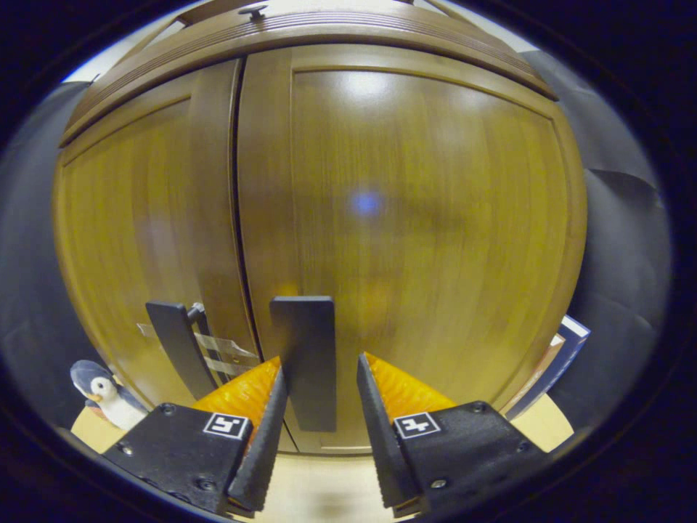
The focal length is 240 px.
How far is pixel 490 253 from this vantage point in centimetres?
13.3

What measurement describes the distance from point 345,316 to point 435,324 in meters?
0.063

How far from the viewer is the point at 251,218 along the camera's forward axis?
11.7 centimetres

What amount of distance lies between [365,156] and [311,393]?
0.163 m

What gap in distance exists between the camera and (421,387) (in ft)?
0.322

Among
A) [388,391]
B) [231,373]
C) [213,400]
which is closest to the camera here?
[213,400]

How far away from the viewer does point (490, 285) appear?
141mm

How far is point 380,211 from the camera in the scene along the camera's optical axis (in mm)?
121

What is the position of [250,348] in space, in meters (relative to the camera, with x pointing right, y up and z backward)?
(-0.069, -0.071, -0.147)

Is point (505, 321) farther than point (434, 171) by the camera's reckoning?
Yes

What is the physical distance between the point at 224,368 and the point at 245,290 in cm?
8.6

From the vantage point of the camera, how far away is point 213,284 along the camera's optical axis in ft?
0.421

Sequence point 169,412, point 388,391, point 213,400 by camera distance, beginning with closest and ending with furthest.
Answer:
point 169,412 < point 213,400 < point 388,391

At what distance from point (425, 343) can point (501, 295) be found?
0.070m

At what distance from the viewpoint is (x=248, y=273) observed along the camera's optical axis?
12.8 cm

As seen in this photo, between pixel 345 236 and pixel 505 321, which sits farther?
pixel 505 321

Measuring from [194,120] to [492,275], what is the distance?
8.71 inches

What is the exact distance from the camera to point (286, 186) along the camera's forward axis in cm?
11.3

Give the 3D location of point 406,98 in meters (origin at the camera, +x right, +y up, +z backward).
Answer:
(0.036, 0.104, -0.098)

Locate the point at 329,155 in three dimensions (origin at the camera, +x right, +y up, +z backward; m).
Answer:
(-0.008, 0.062, -0.109)

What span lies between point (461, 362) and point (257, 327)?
0.166 metres

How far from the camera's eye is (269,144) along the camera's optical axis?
0.104 meters

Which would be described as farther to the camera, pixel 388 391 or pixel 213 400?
pixel 388 391
